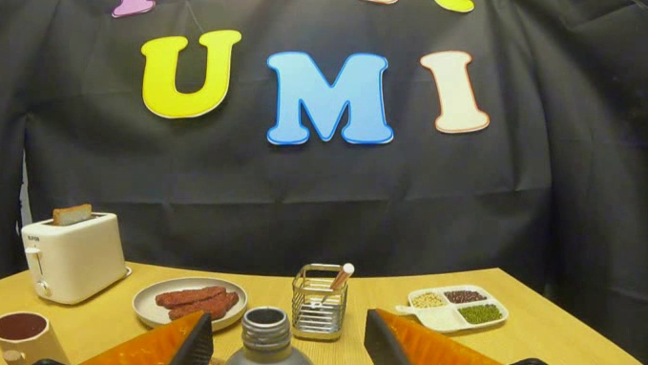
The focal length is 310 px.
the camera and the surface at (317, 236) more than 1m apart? no
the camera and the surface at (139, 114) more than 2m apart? no
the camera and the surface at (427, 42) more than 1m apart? no
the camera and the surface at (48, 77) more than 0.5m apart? yes
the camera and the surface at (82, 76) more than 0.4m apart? yes
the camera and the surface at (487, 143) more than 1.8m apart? no
